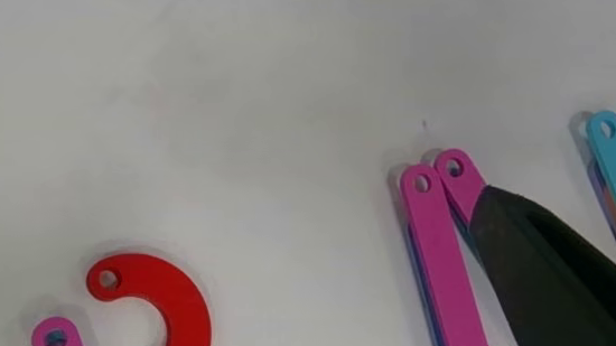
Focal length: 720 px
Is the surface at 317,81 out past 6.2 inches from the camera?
yes
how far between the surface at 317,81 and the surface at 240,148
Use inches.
roughly 2.1 inches
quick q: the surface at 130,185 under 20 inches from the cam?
yes
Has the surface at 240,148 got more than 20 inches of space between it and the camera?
no
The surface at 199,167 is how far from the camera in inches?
roughly 13.1 inches
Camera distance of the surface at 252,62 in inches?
roughly 14.1 inches
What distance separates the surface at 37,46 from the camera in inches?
roughly 12.5 inches
